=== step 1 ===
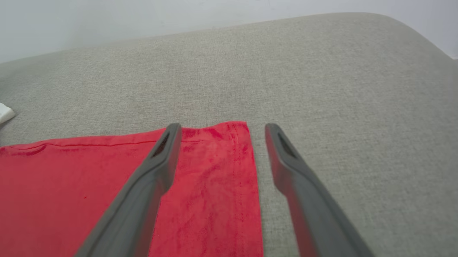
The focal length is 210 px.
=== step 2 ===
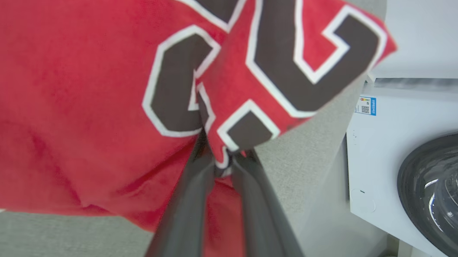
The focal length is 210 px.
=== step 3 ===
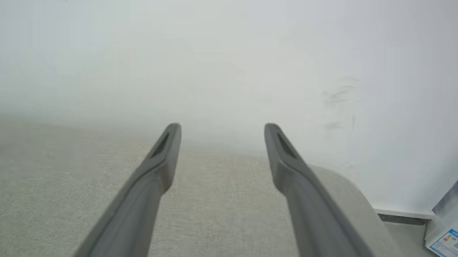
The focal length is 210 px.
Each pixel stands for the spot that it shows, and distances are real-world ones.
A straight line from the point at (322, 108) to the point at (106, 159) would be 53.8 centimeters long.
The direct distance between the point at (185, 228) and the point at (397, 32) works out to 61.2 centimeters.
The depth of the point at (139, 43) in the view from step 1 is 34.9 centimeters.
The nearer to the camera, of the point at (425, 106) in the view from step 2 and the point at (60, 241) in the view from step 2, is the point at (60, 241) in the view from step 2.
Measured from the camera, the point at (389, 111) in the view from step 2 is 73.8 centimeters away.
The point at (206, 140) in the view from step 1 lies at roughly 19.0 centimeters from the camera.
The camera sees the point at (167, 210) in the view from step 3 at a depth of 30.3 centimeters.
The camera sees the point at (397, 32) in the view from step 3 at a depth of 48.4 centimeters.
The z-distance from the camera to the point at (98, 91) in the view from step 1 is 25.6 centimeters.
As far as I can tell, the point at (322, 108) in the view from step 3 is 58.7 centimeters from the camera.
